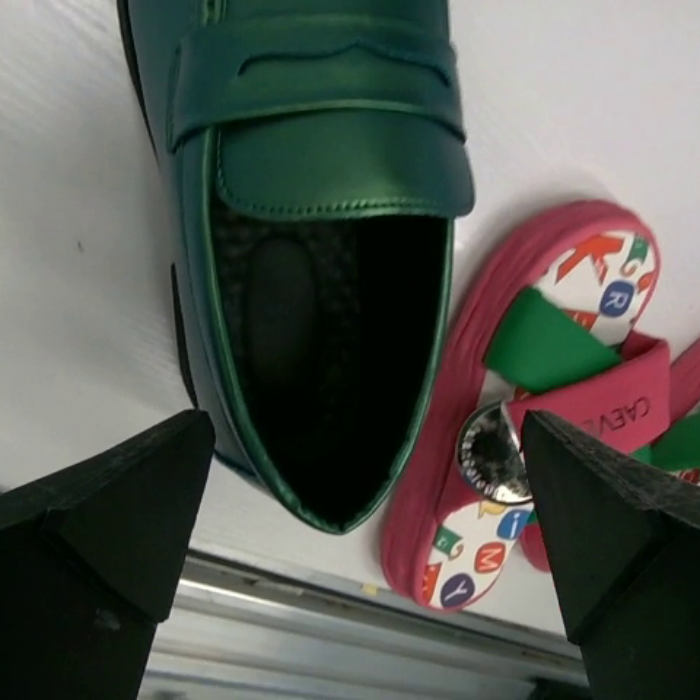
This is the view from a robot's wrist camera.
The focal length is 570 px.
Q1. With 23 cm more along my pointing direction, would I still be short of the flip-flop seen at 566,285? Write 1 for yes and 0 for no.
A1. 0

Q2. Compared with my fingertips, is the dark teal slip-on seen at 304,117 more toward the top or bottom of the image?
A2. Top.

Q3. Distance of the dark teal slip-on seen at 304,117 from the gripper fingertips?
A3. 8.7 cm.

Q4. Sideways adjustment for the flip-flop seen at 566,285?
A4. Right by 9.8 cm.

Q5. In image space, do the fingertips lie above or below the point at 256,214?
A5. Below.

